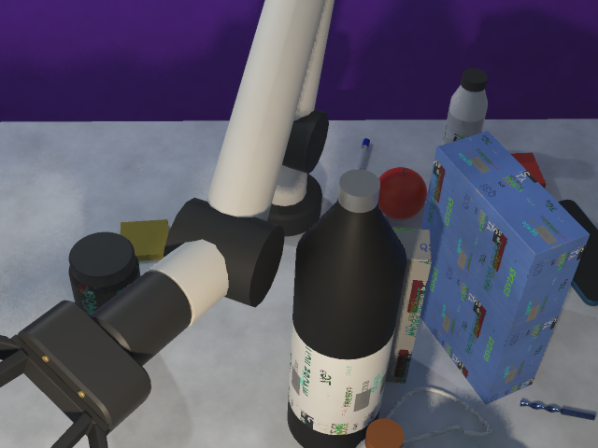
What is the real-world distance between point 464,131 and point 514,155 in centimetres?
7.9

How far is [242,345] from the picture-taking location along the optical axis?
3.060 ft

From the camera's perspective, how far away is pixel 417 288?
80.3cm

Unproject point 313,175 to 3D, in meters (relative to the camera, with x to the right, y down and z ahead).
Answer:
(0.018, -0.060, 1.121)

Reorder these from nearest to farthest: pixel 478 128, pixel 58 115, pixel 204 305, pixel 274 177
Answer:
pixel 204 305 → pixel 274 177 → pixel 478 128 → pixel 58 115

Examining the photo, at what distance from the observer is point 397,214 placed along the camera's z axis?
1.044 meters

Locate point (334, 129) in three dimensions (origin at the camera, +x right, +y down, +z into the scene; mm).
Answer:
(47, -125, 1187)

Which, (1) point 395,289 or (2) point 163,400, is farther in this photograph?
(2) point 163,400

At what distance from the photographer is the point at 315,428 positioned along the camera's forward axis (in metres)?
0.817

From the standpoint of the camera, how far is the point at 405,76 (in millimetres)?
1365

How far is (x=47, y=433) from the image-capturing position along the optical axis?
2.794 ft

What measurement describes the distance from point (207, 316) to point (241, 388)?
9.9cm

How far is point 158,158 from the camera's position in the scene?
1133 millimetres

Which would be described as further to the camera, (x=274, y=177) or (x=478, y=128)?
(x=478, y=128)

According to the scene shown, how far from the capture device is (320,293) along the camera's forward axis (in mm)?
688

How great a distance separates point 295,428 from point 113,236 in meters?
0.250

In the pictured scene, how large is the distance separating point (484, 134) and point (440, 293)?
170 mm

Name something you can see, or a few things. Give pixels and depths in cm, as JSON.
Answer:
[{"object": "tile", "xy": [147, 238], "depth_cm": 102.2}]
